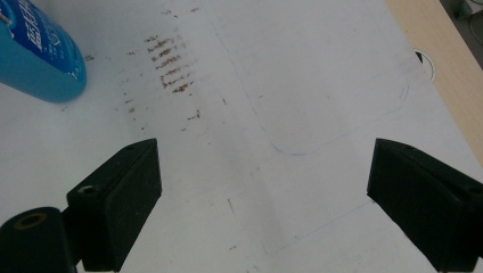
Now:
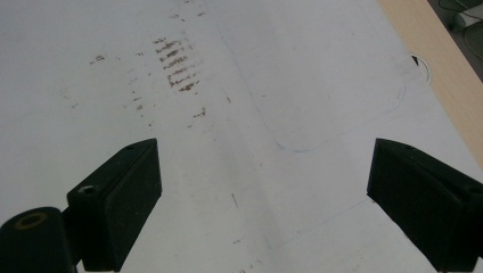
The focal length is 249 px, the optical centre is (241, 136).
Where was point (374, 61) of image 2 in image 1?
[376, 59]
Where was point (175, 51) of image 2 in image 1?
[168, 50]
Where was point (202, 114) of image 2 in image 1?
[196, 116]
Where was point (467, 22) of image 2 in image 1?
[473, 9]
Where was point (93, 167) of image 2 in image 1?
[85, 173]
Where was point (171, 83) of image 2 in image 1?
[164, 84]
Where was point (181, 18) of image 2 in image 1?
[174, 14]
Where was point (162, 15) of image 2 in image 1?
[153, 11]
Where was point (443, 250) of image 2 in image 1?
on the gripper
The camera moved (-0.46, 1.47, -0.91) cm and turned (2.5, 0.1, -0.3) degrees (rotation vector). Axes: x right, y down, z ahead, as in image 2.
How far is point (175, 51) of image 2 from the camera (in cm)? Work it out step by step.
In image 1: (168, 50)
Lens distortion: small
Corrected for the turn = (168, 50) rotated by (-2.5, -0.1, 0.3) degrees = (169, 62)
Parallax in y = 62 - 51 = 11 px
Pixels from centre = 62 - 136 = -74 px
Depth = (focal length * move down - pixels from centre * move ahead) / parallax = (249 * 1.47 - (-74) * (-0.91)) / 11 = (366.03 - 67.34) / 11 = 298.69 / 11 = 27.2 cm
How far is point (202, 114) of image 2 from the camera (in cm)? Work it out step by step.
In image 1: (196, 116)
Lens distortion: small
Corrected for the turn = (196, 116) rotated by (-2.5, -0.1, 0.3) degrees = (196, 127)
Parallax in y = 127 - 114 = 13 px
Pixels from centre = 127 - 136 = -9 px
Depth = (focal length * move down - pixels from centre * move ahead) / parallax = (249 * 1.47 - (-9) * (-0.91)) / 13 = (366.03 - 8.19) / 13 = 357.84 / 13 = 27.5 cm
